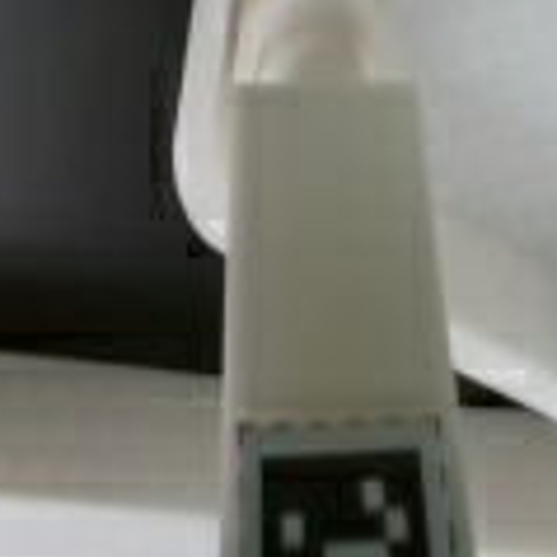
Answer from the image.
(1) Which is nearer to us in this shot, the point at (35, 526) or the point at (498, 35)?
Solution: The point at (498, 35) sits closer.
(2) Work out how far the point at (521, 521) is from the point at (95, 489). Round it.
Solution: Close to 4 in.
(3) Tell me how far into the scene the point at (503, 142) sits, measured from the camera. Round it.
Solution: Its depth is about 7 in.
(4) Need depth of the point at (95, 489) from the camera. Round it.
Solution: Around 8 in.
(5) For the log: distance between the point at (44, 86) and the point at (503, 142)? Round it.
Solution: roughly 4 in
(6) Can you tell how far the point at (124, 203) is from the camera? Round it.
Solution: Around 7 in.
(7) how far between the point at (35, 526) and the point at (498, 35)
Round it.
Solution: ~5 in
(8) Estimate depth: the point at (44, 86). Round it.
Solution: Maybe 7 in.
